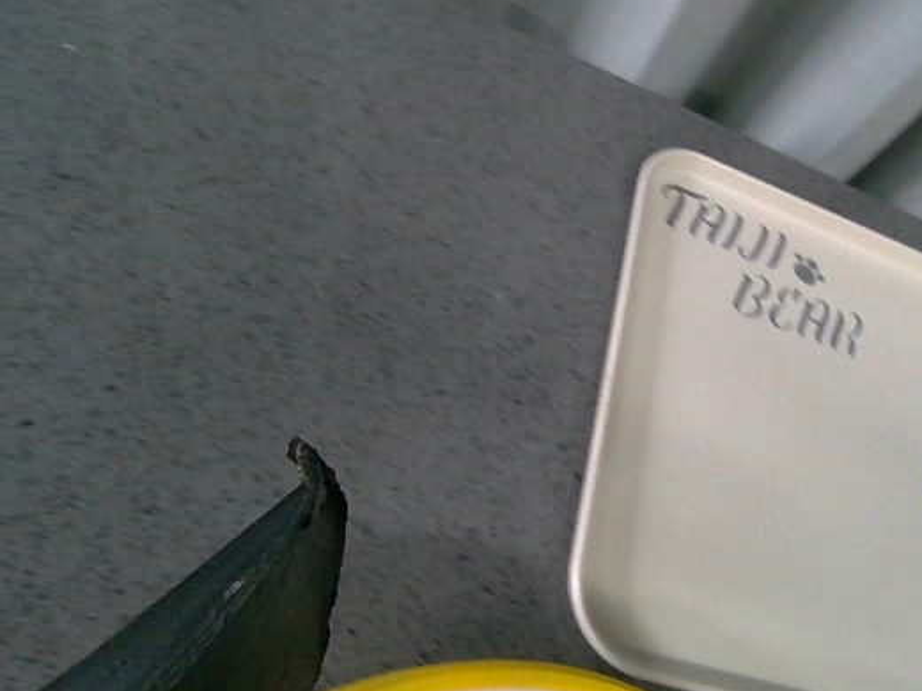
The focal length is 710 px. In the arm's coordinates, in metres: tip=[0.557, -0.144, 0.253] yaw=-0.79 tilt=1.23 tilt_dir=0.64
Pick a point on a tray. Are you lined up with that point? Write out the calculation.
Tray: pixel (798, 357)
Going straight down, the gripper lands at: (435, 666)
Error right in the image ~ 0.191 m
Error up in the image ~ 0.186 m
Image right, in the arm's axes = (cos(yaw), sin(yaw)) = (cos(-0.79), sin(-0.79)) = (0.704, -0.710)
Image up, in the arm's axes = (-sin(yaw), cos(yaw)) = (0.710, 0.704)
Move = error right * image right + error up * image up = 0.191 * (0.704, -0.710) + 0.186 * (0.710, 0.704) = (0.267, -0.005) m
Goal = tip + move = (0.557, -0.144) + (0.267, -0.005) = (0.824, -0.149) m
Distance to move = sqrt(0.267**2 + (-0.005)**2) = 0.267 m
Lined up (within 0.02 m)? 0.267 >= 0.02, so no
